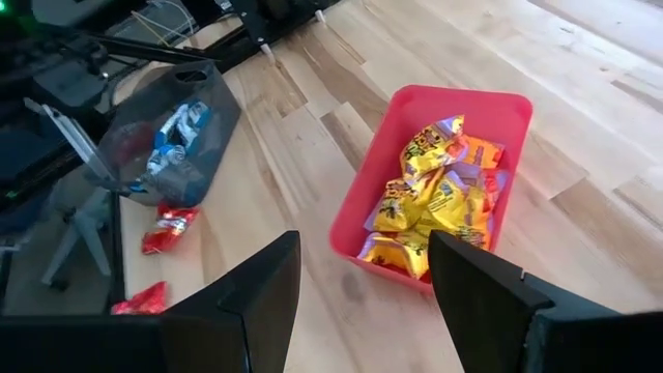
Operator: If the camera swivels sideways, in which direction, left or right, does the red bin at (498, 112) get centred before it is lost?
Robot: right
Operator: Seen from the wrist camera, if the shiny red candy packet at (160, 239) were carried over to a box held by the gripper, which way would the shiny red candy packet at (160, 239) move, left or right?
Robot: right
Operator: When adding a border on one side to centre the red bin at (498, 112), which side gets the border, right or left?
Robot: right
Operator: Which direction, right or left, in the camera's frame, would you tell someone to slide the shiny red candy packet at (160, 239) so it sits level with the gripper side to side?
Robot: right
